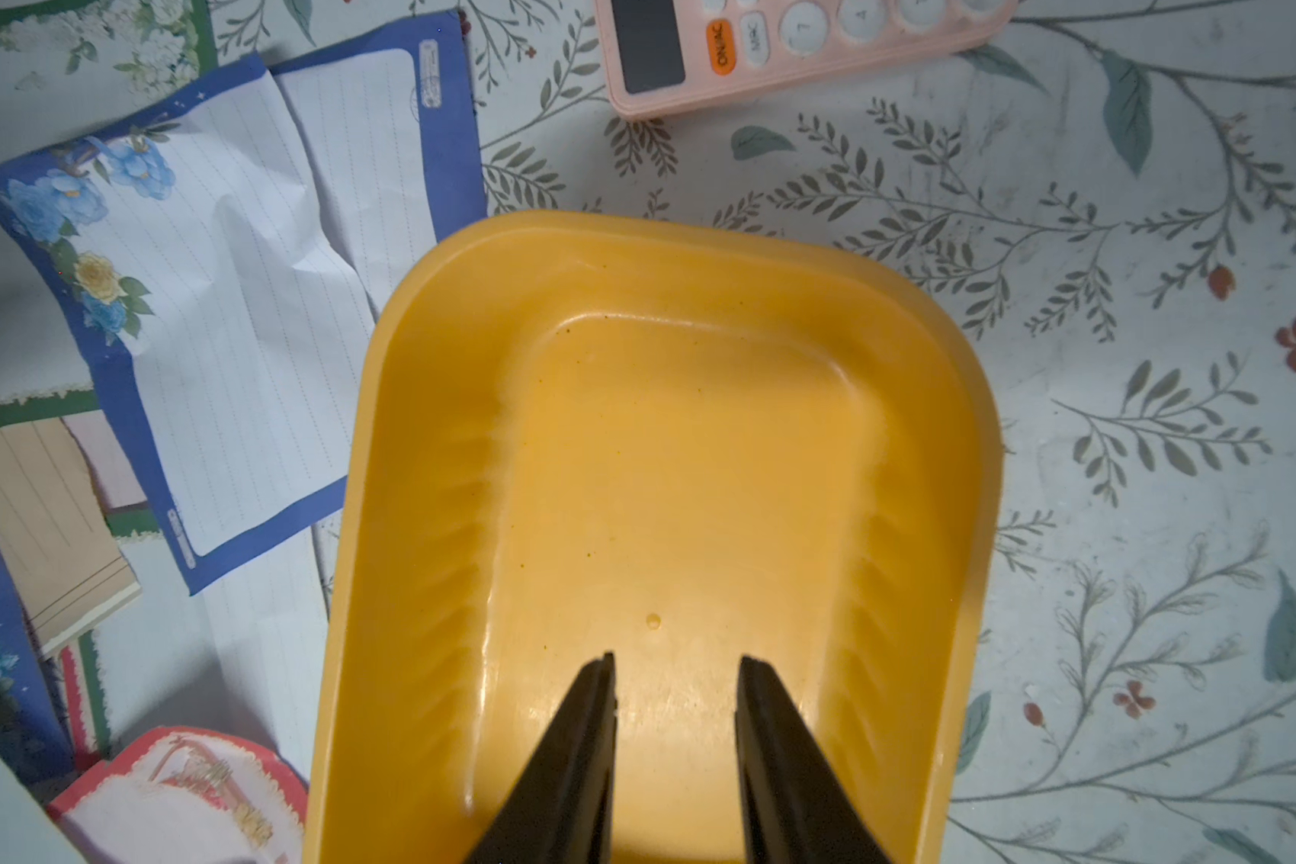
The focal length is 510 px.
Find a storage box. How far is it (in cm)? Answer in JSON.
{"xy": [661, 454], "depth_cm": 18.8}
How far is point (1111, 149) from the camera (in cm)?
17.5
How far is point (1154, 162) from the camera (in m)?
0.174
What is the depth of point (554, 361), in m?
0.193
